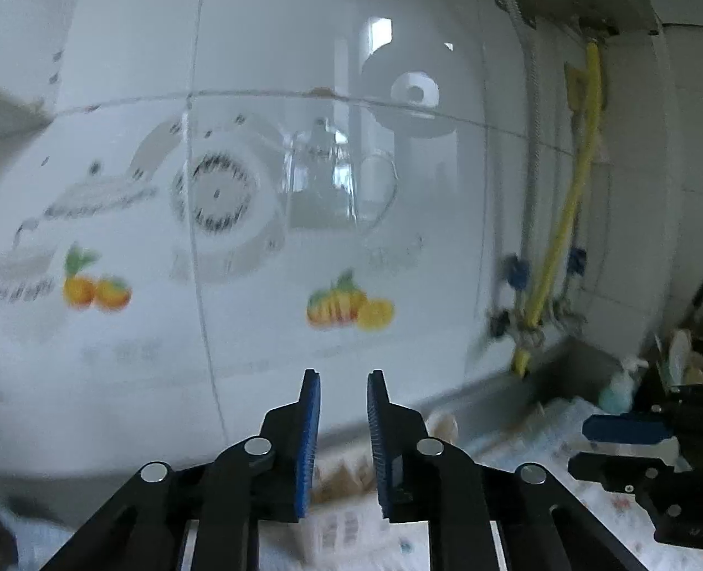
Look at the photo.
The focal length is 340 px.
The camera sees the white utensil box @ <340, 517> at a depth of 254 mm.
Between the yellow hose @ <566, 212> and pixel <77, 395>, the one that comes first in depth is pixel <77, 395>.
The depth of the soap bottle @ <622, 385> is 435 mm.
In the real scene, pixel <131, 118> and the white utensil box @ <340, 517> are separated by 382 mm, point to point.
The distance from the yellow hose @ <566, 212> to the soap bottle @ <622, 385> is 325 mm.
